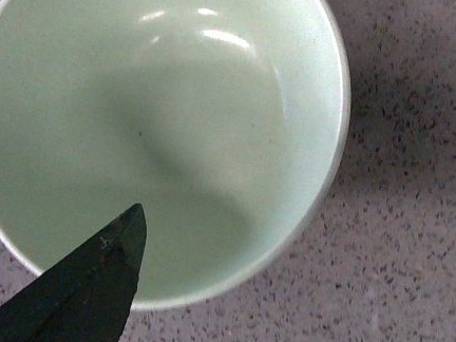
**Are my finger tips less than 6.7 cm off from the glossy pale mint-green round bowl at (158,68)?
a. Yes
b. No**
b

